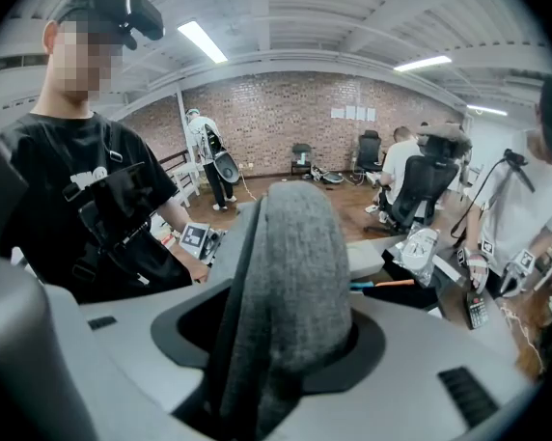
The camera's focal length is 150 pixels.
Q1. Is pixel (239,83) at a shallower depth than pixel (386,135)? Reply YES or NO.
A1. YES

Q2. Is pixel (214,88) at a shallower depth than pixel (364,122)? Reply YES or NO.
A2. YES

Q3. how far apart pixel (386,135) and pixel (212,117)
A3. 4.18 m

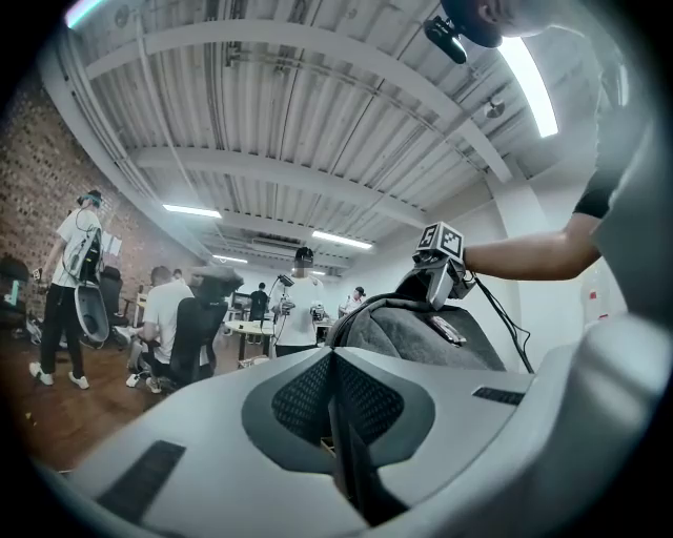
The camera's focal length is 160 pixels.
Q4. Is pixel (401,191) at a shallower depth than pixel (355,244)? Reply YES or NO.
A4. YES

Q5. Is pixel (421,225) at a shallower depth than pixel (373,206)? Reply YES or NO.
A5. NO

Q6. how far apart pixel (244,159) and pixel (227,167)
A6. 0.25 m

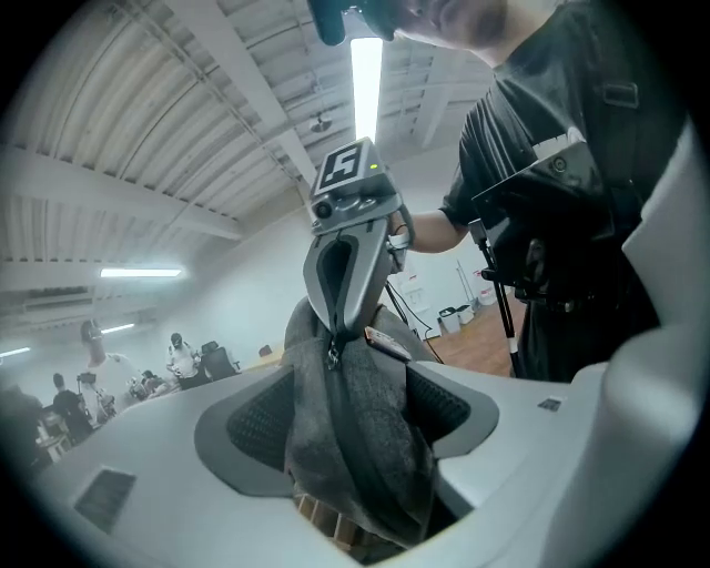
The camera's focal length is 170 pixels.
Q7. Is pixel (366,257) at a shallower depth than pixel (432,150)? Reply YES or NO.
A7. YES

Q8. Is pixel (267,302) at a shallower depth than pixel (340,233)? Reply YES or NO.
A8. NO

Q9. how far apart pixel (366,257) and pixel (340,233)
A9. 0.05 m

